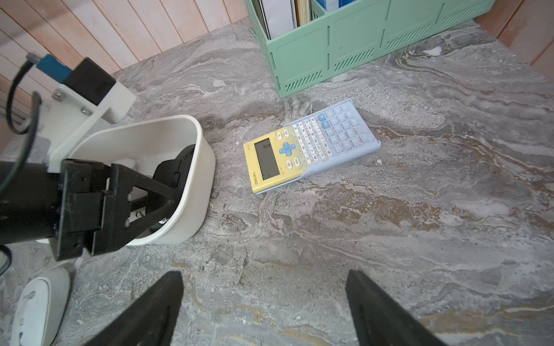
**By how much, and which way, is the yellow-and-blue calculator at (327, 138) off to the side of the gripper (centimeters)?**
About 7.9 centimeters right.

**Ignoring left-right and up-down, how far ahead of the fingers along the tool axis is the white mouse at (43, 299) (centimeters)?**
About 9.0 centimeters, forward only.

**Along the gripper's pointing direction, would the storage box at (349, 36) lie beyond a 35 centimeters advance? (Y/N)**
N

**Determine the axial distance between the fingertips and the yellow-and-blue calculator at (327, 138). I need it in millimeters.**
Roughly 181 millimeters.

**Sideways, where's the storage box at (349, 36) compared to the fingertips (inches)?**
About 4.6 inches right.

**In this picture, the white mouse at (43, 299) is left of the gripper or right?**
The white mouse at (43, 299)? left.

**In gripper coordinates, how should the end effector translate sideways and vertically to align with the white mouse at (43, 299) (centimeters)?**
Move 29.1 centimeters left and 16.5 centimeters down.

